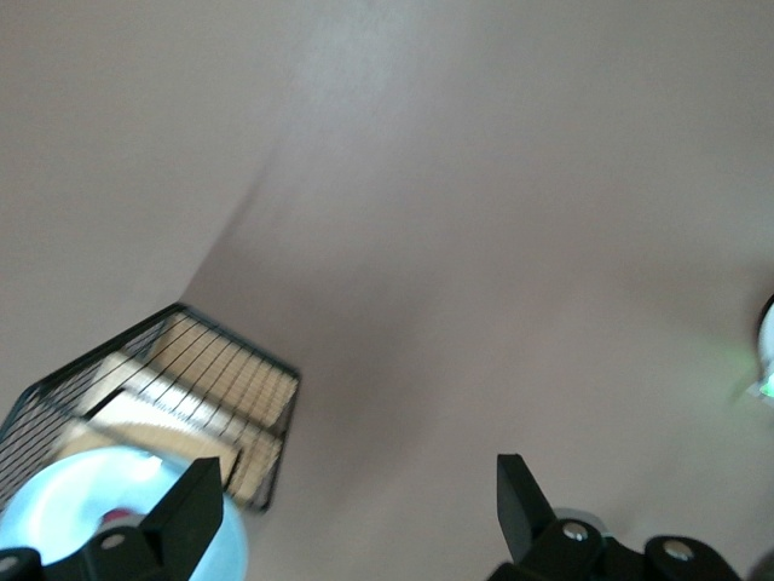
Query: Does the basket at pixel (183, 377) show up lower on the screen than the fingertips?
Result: No.
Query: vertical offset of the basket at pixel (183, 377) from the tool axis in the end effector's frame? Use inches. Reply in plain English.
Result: You'd move 1.3 inches down.
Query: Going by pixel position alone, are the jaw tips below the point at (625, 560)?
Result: No.
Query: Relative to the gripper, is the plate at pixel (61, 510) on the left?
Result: yes
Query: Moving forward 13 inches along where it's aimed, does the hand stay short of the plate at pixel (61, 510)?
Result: no
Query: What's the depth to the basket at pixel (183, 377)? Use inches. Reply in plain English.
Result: The depth is 15.0 inches.
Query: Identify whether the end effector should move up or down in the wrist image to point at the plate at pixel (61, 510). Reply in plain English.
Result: Down.
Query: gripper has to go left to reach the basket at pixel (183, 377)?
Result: yes
